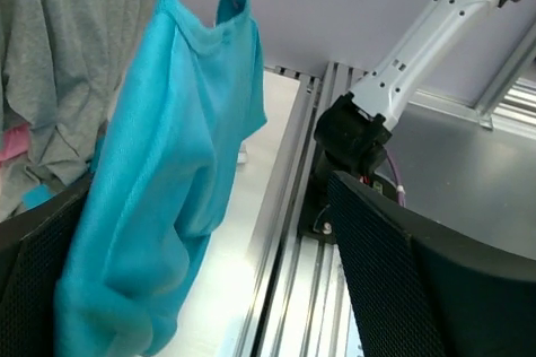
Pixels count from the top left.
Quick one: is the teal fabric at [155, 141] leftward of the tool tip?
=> Yes.
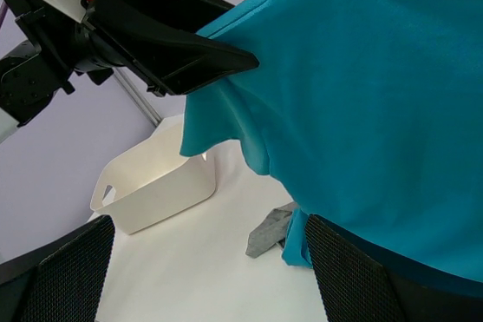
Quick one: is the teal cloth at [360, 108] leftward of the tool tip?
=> No.
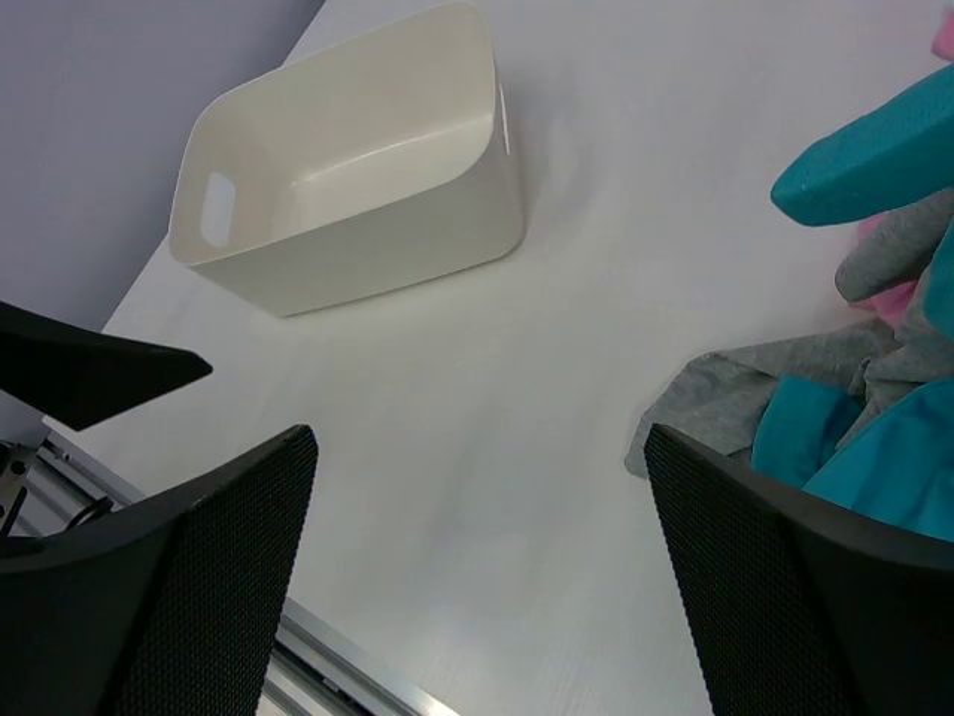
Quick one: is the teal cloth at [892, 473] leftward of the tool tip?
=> No.
